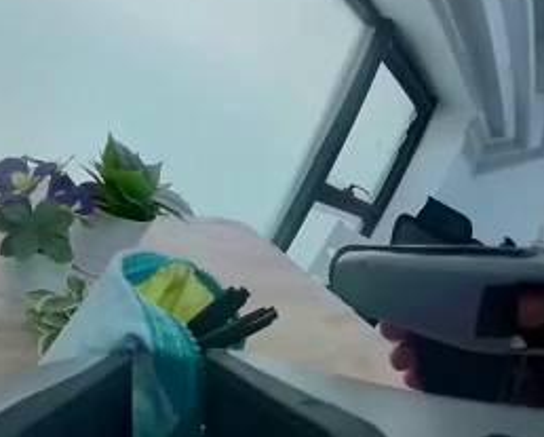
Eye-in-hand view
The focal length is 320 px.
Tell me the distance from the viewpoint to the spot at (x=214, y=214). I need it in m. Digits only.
1.35
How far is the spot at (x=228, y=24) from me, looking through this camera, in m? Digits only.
0.99
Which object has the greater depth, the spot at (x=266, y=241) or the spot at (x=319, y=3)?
spot at (x=319, y=3)
